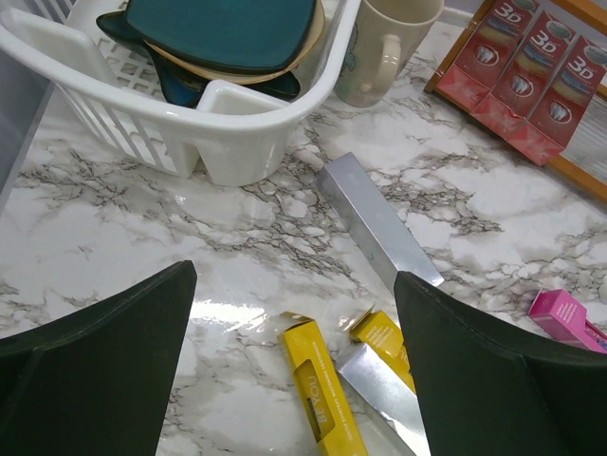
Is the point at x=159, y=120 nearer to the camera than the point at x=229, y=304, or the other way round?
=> The point at x=159, y=120
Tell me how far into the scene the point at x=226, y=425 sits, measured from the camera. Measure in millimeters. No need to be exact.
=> Around 339 mm
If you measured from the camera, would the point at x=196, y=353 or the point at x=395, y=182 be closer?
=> The point at x=196, y=353
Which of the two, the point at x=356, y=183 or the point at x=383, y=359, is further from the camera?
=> The point at x=356, y=183
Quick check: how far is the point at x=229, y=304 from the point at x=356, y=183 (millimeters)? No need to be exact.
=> Around 180 mm
